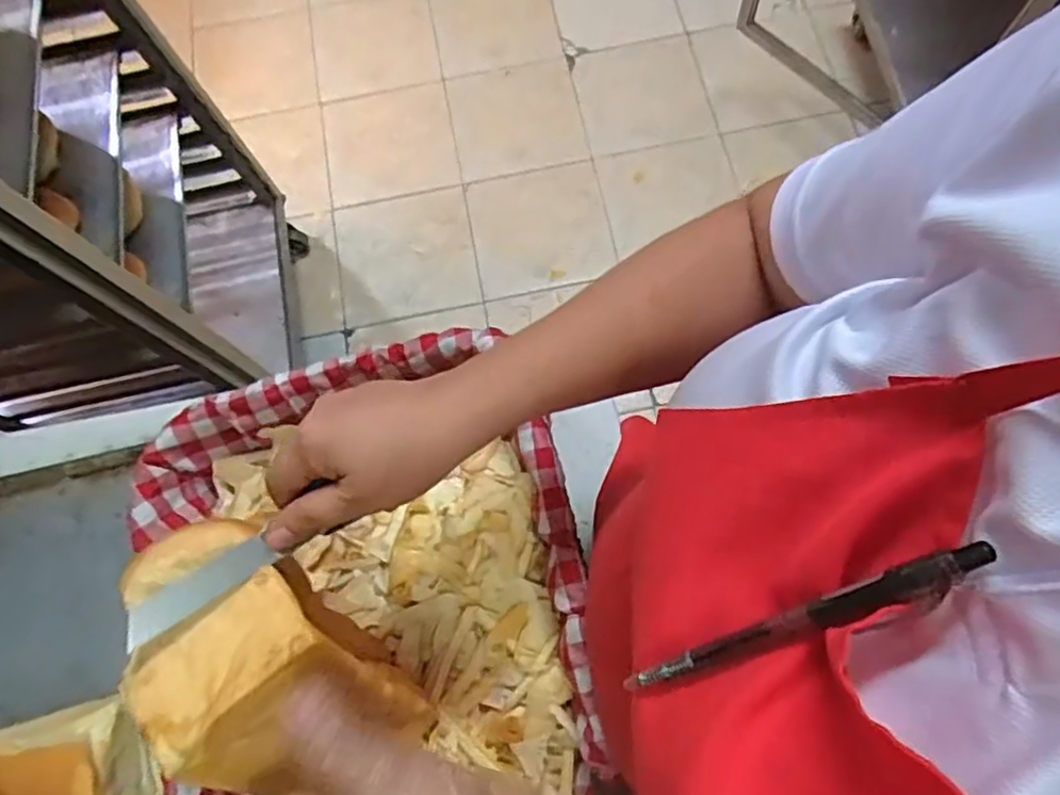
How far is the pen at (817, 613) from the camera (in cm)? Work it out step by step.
Edges: (626, 682), (997, 557)
Real span across the line of sight ≈ 13.0 cm
Span in the image = √((997 - 626)² + (682 - 557)²) = 391 px
Focal length ≈ 670 px
Depth = focal length · real span / span in the image = 670 · 13.0 / 391 = 22.3 cm
